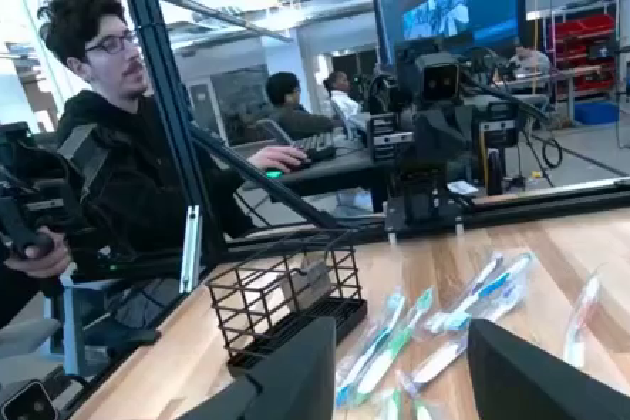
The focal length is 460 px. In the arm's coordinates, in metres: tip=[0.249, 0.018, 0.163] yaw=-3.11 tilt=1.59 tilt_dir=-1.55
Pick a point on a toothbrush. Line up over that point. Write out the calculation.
Toothbrush: pixel (384, 358)
Going straight down, the gripper lands: below the picture
Offset right in the picture ≈ -0.017 m
Offset up in the picture ≈ 0.276 m
Picture right, in the arm's axes = (cos(yaw), sin(yaw)) = (cos(-3.11), sin(-3.11)) = (-1.000, -0.032)
Picture up, in the arm's axes = (-sin(yaw), cos(yaw)) = (0.032, -1.000)
Move = offset right * picture right + offset up * picture up = -0.017 * (-1.000, -0.032) + 0.276 * (0.032, -1.000) = (0.026, -0.275) m
Target = tip + move = (0.249, 0.018) + (0.026, -0.275) = (0.275, -0.257) m
Distance to move = sqrt(0.026^2 + (-0.275)^2) = 0.276 m
Already lined up (within 0.02 m)? 0.276 >= 0.02, so no
